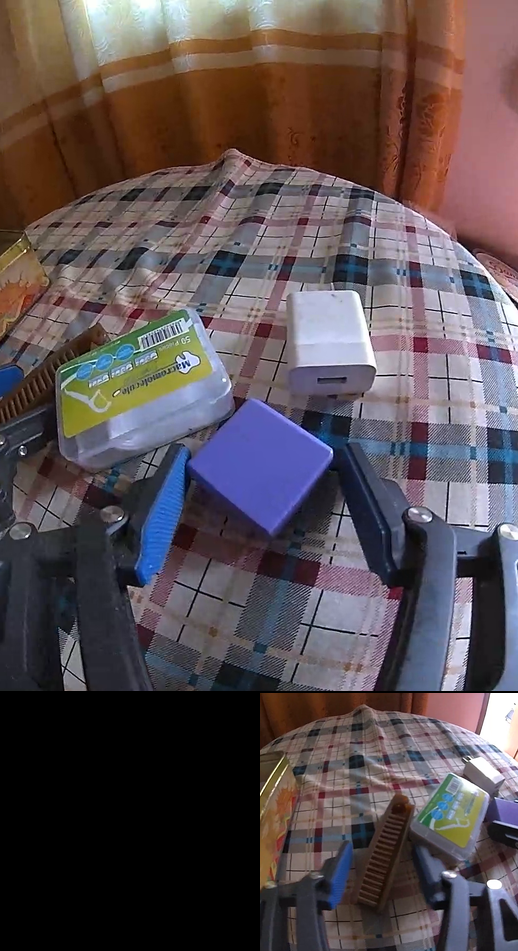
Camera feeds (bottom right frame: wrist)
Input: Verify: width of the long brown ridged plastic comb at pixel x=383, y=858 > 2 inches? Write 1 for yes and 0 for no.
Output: 0
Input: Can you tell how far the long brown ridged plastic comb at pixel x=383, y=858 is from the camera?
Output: approximately 10.9 centimeters
